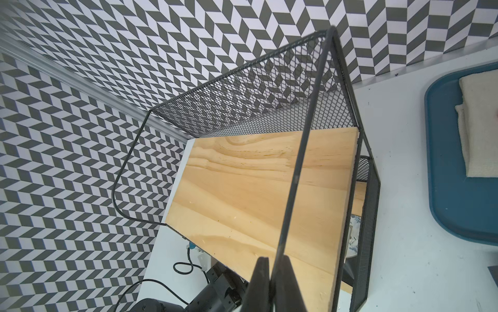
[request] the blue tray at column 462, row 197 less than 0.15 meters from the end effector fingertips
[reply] No.
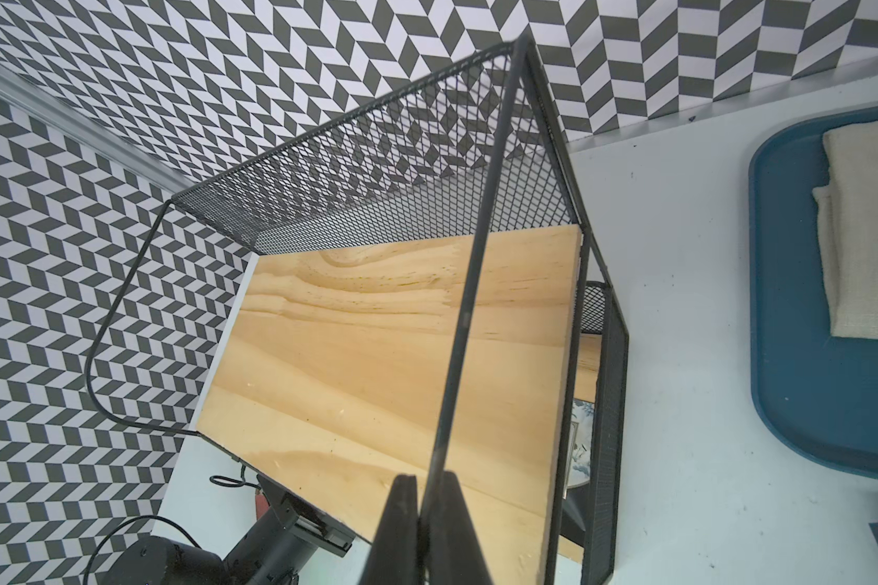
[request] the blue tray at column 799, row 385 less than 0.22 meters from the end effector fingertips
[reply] No.
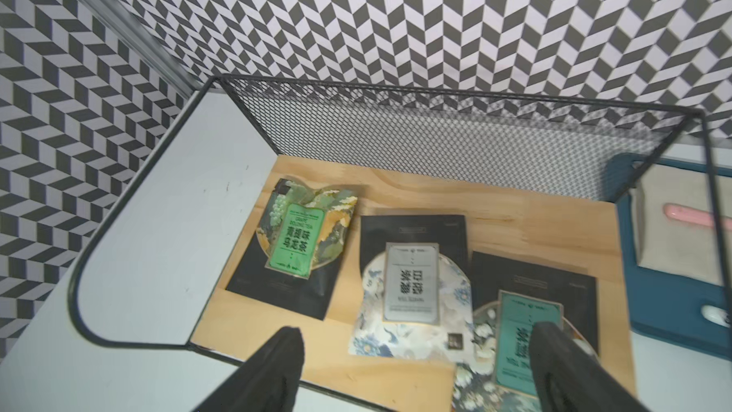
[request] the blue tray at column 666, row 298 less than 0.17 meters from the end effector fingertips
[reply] No.
